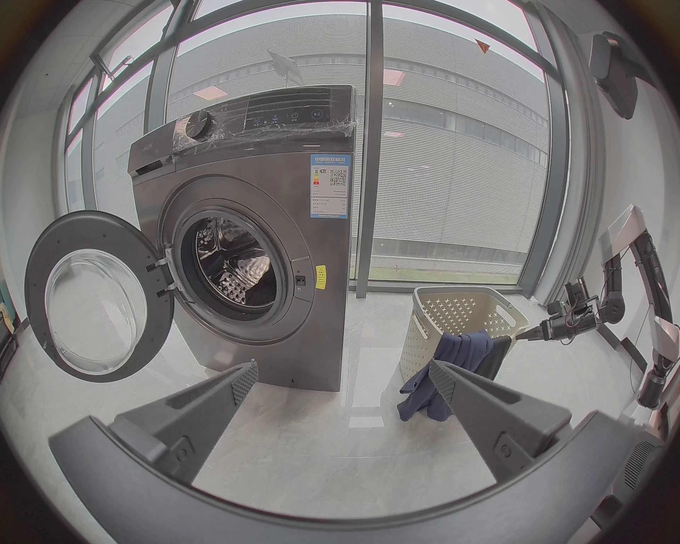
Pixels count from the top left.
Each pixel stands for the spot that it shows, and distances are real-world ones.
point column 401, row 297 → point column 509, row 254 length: 104 cm
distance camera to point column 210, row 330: 49 cm
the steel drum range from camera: 72 cm
